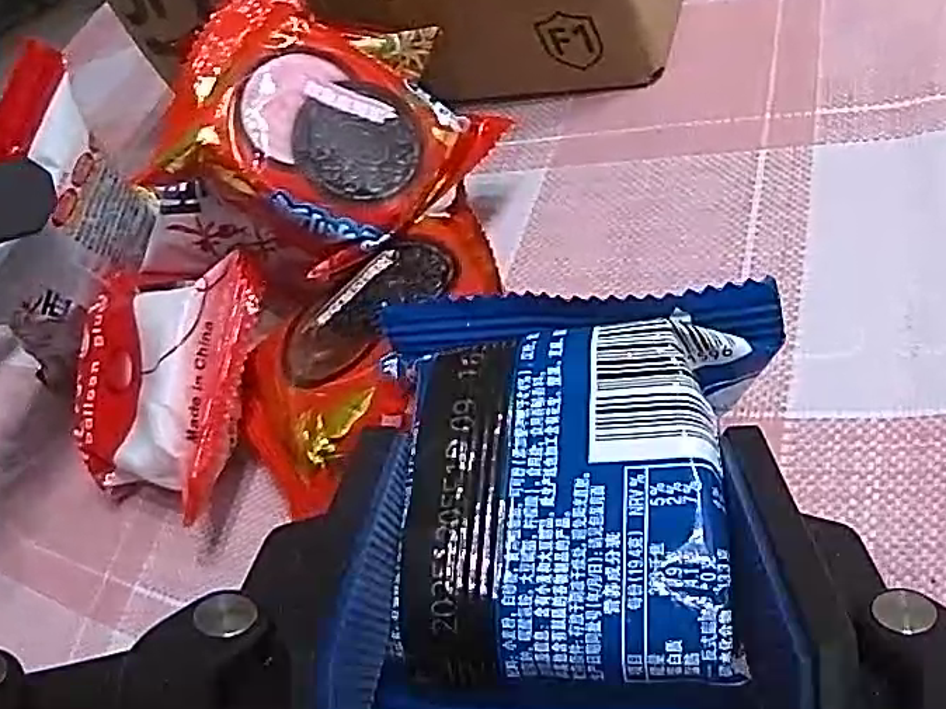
Input: If a sideways scanning beam hits the red snack packet at (320, 388) after the barcode label at (647, 407), is it travelling toward the right or left? Answer in JSON.
Output: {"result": "left"}
Input: If the camera may only move in a straight line, which of the red snack packet at (320, 388) or the barcode label at (647, 407) is the shorter trip to bump? Answer in JSON.
Output: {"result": "the barcode label"}
Input: Would an on-camera flash light the red snack packet at (320, 388) more strongly than the barcode label at (647, 407)? Answer in JSON.
Output: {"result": "no"}
Input: To put the barcode label at (647, 407) dead centre, is aiming the camera a bit more to the right the correct fix? Answer in JSON.
Output: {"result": "yes"}
Input: Does dragging the red snack packet at (320, 388) rightward take it away from the middle of the image? Answer in JSON.
Output: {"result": "no"}
